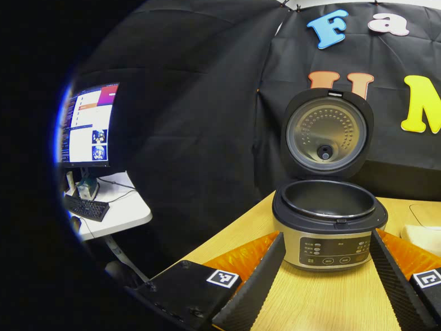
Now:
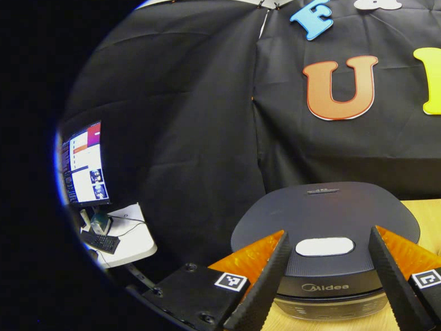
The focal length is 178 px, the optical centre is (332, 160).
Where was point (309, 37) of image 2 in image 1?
[320, 46]
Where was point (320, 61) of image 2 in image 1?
[325, 70]
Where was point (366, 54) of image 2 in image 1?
[365, 71]
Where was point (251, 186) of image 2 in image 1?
[242, 169]
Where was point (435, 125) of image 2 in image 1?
[408, 139]
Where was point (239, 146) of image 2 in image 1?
[237, 131]
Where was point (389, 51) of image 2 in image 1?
[385, 73]
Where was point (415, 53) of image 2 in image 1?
[405, 78]
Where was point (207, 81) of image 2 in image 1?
[221, 66]
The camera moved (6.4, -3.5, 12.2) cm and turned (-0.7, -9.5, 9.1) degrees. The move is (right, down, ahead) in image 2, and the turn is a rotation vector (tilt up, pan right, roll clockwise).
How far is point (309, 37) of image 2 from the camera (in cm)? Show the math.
Same point in image 1: (320, 46)
Lens distortion: too large to triangulate
Estimated depth ~ 65.9 cm
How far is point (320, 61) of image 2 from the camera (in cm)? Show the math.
Same point in image 1: (325, 70)
Lens distortion: too large to triangulate
Estimated depth ~ 65.6 cm
